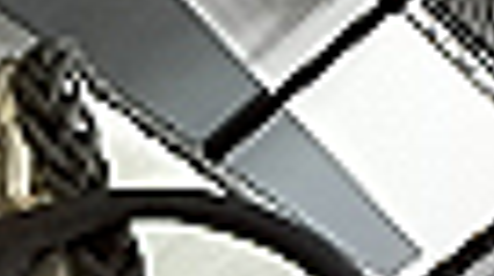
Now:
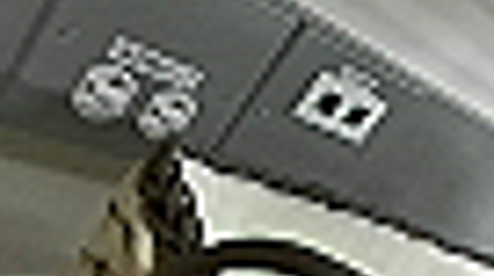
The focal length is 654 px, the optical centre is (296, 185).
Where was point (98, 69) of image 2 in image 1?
out of view
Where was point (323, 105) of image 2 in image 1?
out of view
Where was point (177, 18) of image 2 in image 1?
out of view
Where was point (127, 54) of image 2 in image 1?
out of view
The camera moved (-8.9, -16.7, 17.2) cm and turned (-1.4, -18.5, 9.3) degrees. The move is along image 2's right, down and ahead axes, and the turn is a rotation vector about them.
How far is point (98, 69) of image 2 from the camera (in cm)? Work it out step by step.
Match in image 1: out of view, so can't triangulate
Depth by eye ~ 33.8 cm
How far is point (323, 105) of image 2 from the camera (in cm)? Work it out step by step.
Match in image 1: out of view, so can't triangulate
Depth by eye ~ 42.3 cm
